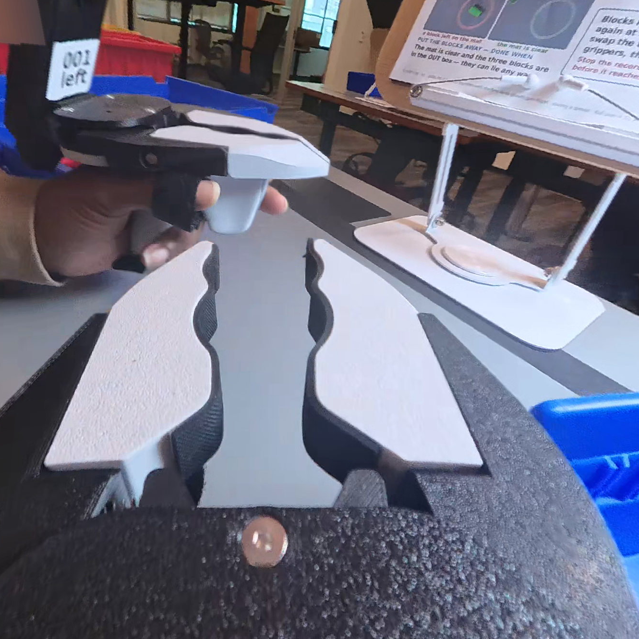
Q1. quick q: point (463, 446) farther from cam than the white document stand seen at (476, 273)? Answer yes or no.
A1. No

Q2. quick q: point (357, 21) farther from cam than point (633, 474)? Answer yes or no.
A2. Yes

Q3. quick q: point (281, 401) farther from cam than point (137, 531)? Answer yes or no.
A3. Yes

Q4. quick q: point (401, 395) farther from cam than point (272, 478)? Answer yes or no.
A4. No

